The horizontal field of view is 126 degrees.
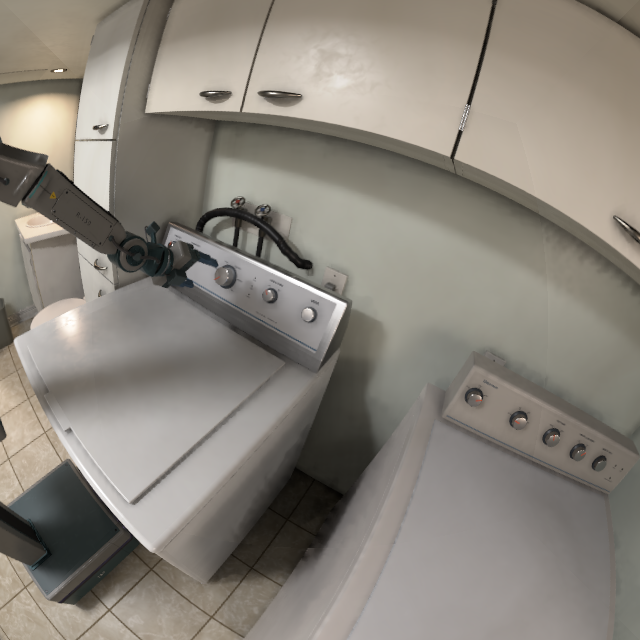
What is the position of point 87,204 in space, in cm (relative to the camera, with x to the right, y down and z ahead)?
(-36.7, -18.2, 33.0)

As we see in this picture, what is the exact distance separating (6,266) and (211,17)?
7.617 feet

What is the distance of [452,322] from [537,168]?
20.10 inches

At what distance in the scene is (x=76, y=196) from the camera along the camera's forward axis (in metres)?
0.30

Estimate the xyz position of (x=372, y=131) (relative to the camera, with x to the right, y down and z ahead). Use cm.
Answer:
(8.2, -29.4, 38.2)

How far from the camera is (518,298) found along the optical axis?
0.63m

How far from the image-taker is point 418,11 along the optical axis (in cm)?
24.9

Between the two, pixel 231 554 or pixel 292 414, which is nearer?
pixel 292 414

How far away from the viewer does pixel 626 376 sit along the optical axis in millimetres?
511

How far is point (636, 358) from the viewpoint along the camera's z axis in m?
0.48

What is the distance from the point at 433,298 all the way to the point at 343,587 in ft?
2.27

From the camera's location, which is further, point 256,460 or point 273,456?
point 273,456

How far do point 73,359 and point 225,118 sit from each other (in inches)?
30.79

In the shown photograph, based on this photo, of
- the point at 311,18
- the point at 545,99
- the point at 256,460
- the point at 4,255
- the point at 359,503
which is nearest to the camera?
the point at 545,99

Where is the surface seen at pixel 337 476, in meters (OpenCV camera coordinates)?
(0.085, 0.763, 1.275)

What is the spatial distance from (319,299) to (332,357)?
18.7cm

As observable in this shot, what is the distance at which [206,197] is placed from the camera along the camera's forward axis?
3.183 feet

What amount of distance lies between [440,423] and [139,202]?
1041mm

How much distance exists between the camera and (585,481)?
1.516 feet

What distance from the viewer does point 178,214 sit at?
2.974 feet

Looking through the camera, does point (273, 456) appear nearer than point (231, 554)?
Yes

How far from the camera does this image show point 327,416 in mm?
1124

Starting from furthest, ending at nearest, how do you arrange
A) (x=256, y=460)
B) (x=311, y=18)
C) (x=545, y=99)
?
(x=256, y=460)
(x=311, y=18)
(x=545, y=99)
